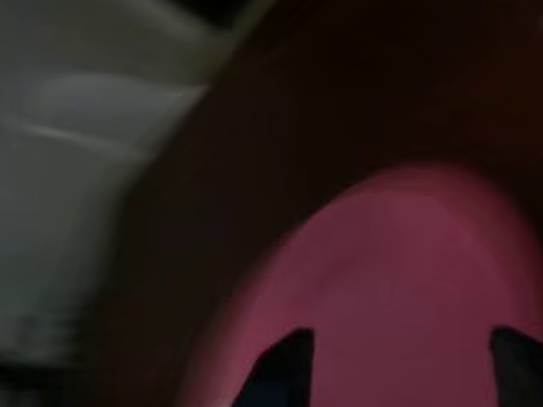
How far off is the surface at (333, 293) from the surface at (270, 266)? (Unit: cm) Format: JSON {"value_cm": 6.5}
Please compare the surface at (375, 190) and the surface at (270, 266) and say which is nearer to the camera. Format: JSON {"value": "surface at (375, 190)"}
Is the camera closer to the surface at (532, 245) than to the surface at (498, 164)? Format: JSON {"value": true}
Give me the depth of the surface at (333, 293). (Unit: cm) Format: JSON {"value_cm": 30.5}
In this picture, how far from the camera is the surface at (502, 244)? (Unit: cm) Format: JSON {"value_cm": 22.9}
